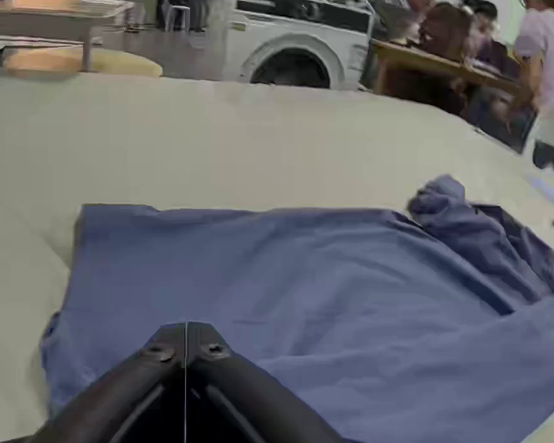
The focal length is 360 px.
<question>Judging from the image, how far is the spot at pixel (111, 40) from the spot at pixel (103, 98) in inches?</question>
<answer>around 171.0 inches</answer>
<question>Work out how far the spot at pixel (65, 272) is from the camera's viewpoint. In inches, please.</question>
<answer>around 10.7 inches</answer>
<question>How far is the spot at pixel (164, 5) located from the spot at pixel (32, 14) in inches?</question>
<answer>around 205.9 inches</answer>
